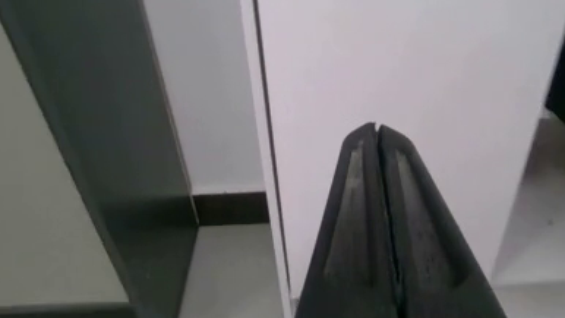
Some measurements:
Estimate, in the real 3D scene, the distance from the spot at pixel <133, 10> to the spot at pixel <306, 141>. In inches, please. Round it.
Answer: 13
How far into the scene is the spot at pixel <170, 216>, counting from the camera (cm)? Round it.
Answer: 72
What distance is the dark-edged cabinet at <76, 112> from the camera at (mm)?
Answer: 475
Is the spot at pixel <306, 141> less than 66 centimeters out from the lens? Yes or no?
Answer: yes
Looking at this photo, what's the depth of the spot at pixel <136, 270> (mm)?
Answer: 591
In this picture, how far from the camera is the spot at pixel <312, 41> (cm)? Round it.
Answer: 38
